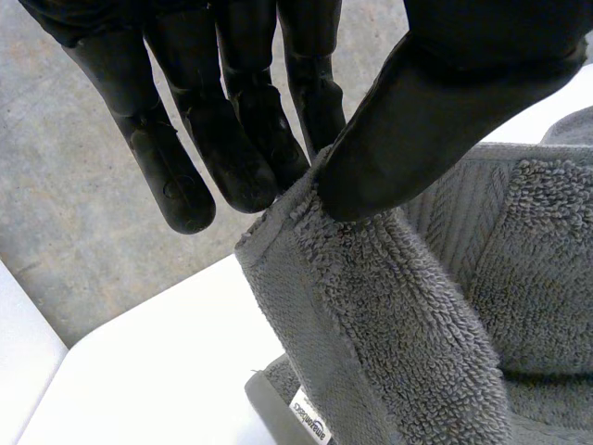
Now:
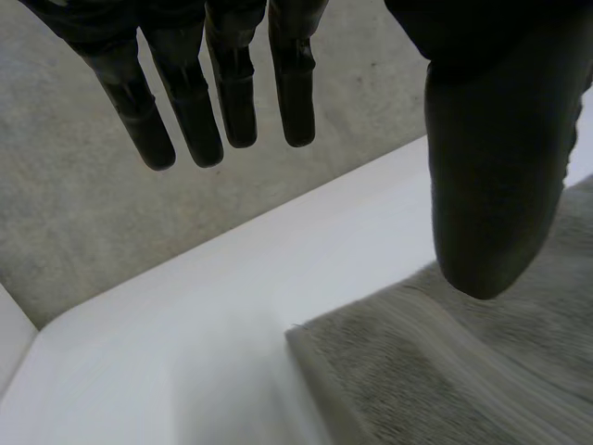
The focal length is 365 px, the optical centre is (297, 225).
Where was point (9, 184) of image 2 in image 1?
[41, 210]
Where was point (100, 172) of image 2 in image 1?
[123, 195]
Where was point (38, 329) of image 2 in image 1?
[68, 348]
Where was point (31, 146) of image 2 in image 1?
[60, 173]
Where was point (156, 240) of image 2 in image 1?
[177, 258]
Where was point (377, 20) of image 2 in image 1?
[379, 37]
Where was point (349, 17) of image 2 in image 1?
[352, 35]
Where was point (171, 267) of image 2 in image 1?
[192, 283]
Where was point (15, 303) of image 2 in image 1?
[46, 323]
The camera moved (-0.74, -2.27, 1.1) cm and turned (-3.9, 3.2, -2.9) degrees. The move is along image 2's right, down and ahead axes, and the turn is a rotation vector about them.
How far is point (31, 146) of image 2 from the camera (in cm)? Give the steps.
Match in image 1: (60, 173)
Lens distortion: small
Corrected for the turn = (60, 173) rotated by (3.9, -3.2, 2.9) degrees = (30, 132)
Parallax in y = 132 − 146 = -14 px
Pixels from centre = 132 − 225 = -93 px
Depth = (focal length × move down − pixels from centre × move ahead) ÷ parallax = (365 × (-2.27) − (-93) × 1.1) ÷ (-14) = (-828.55 − (-102.3)) ÷ (-14) = -726.25 ÷ (-14) = 51.9 cm
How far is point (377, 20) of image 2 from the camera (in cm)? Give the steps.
Match in image 1: (379, 37)
Lens distortion: small
Corrected for the turn = (379, 37) rotated by (3.9, -3.2, 2.9) degrees = (371, 11)
Parallax in y = 11 − 20 = -9 px, too small to triangulate
Depth by eye ≈ 65.8 cm
